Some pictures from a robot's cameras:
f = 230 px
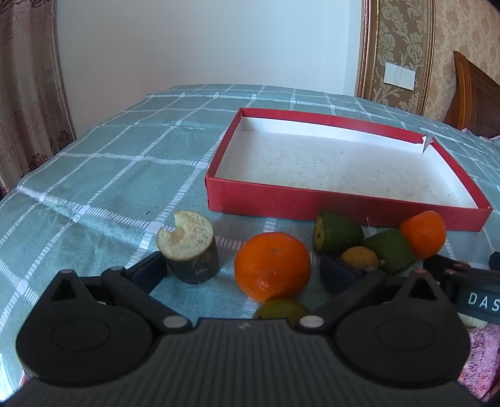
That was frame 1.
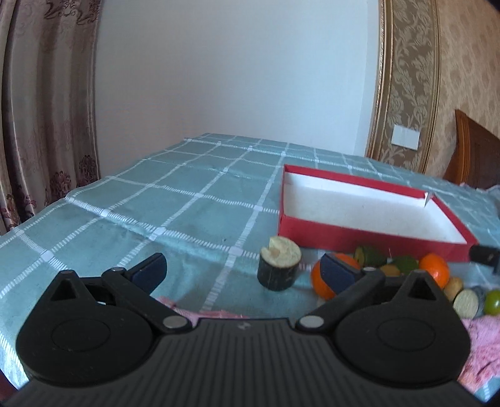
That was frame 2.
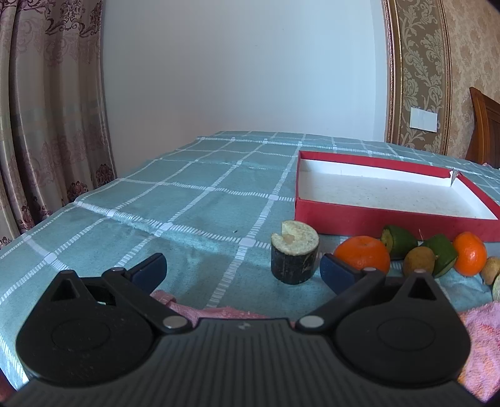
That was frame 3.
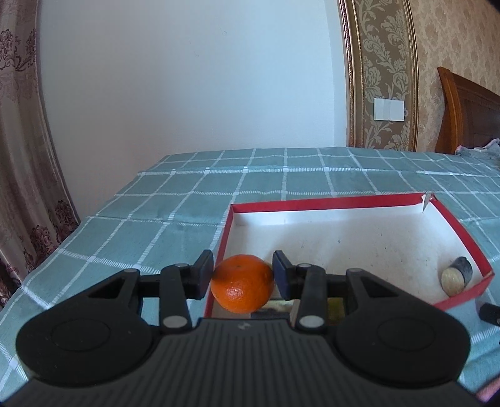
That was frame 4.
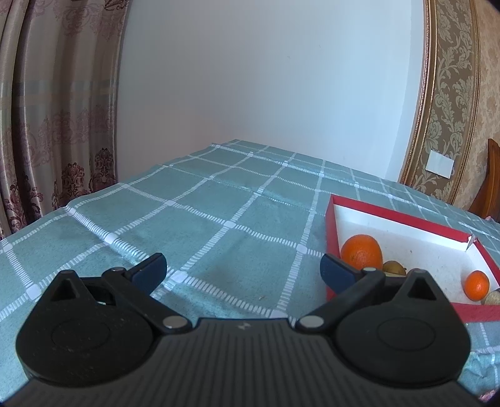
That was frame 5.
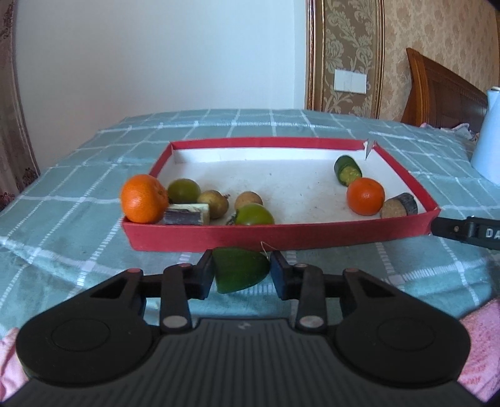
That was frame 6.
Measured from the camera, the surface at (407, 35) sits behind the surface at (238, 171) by 45 centimeters.
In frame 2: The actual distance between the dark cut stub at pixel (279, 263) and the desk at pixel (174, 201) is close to 20 centimeters.
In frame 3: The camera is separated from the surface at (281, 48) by 77 centimeters.
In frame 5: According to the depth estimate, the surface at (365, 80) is 73 centimeters from the camera.
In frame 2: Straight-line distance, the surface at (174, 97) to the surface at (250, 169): 61 centimeters.
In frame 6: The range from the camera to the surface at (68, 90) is 65 centimeters.
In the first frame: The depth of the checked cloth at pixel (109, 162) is 27 centimeters.
